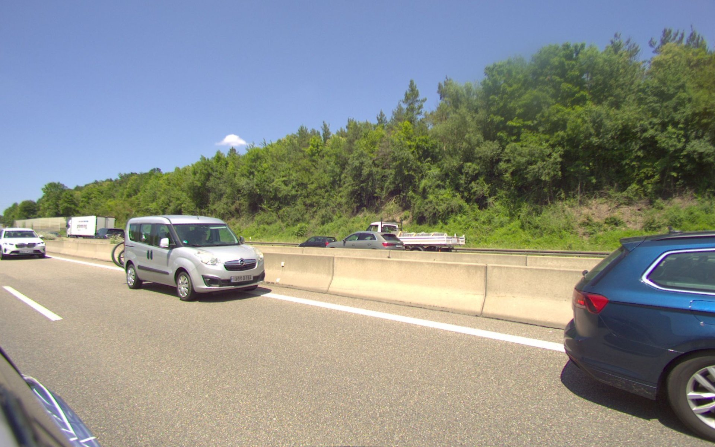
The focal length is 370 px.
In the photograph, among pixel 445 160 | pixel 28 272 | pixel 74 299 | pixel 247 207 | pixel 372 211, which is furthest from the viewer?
pixel 247 207

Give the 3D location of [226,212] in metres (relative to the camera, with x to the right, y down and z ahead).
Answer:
(-22.61, -1.78, 66.75)

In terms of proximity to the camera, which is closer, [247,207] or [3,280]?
[3,280]

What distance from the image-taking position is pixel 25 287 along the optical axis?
10.0 meters

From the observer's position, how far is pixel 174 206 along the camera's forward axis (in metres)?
74.2

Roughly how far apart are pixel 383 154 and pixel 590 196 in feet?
69.6

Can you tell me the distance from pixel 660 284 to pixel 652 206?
32.1 meters

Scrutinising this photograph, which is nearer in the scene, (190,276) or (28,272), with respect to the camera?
(190,276)

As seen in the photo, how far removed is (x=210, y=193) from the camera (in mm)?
73551

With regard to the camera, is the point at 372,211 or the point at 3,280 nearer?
the point at 3,280

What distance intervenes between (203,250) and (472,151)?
33.0 meters

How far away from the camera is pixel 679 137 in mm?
26542

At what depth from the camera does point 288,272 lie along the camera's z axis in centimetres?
939

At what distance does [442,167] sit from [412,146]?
4.12m

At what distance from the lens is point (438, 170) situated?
39394 mm

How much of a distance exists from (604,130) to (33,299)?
35.0 meters

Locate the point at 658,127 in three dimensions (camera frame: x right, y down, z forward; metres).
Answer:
(22.54, -6.75, 27.28)

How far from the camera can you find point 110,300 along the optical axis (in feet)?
26.3

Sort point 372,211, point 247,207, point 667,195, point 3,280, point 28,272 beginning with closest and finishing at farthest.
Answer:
point 3,280, point 28,272, point 667,195, point 372,211, point 247,207

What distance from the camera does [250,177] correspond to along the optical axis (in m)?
61.5

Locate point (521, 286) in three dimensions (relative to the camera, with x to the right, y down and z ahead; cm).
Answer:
(264, 97, 578)

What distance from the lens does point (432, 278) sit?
675 centimetres

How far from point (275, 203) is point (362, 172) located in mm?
17500
